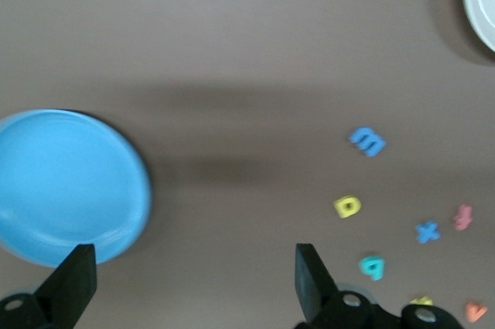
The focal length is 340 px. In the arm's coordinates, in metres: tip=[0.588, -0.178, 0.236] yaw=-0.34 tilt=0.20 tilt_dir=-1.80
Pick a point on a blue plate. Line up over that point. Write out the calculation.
Blue plate: pixel (56, 181)
Spot straight below the gripper: (204, 118)
Gap right in the image ~ -0.178 m
Gap up in the image ~ -0.069 m
Image right, in the arm's axes = (cos(yaw), sin(yaw)) = (cos(-0.34), sin(-0.34)) = (0.943, -0.333)
Image up, in the arm's axes = (-sin(yaw), cos(yaw)) = (0.333, 0.943)
Move = gap right * image right + gap up * image up = -0.178 * (0.943, -0.333) + (-0.069) * (0.333, 0.943) = (-0.191, -0.006) m
Goal = tip + move = (0.588, -0.178) + (-0.191, -0.006) = (0.397, -0.184) m
Length of the move = sqrt((-0.191)**2 + (-0.006)**2) = 0.191 m
Lined up before the move (within 0.02 m)? 0.191 >= 0.02, so no
